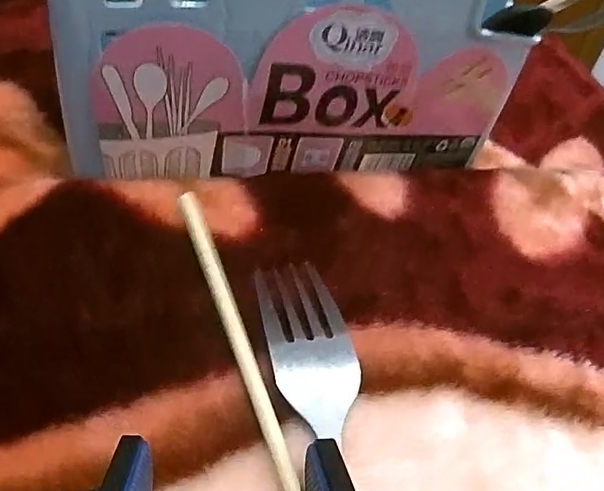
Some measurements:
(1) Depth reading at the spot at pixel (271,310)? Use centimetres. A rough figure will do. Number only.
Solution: 15
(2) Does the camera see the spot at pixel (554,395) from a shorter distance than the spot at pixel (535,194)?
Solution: Yes.
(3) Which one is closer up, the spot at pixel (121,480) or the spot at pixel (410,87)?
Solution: spot at pixel (121,480)
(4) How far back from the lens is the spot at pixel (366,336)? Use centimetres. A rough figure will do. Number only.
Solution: 16
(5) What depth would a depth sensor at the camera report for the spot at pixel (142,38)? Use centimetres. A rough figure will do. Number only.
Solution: 15
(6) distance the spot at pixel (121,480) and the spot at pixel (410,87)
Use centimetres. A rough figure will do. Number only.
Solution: 16
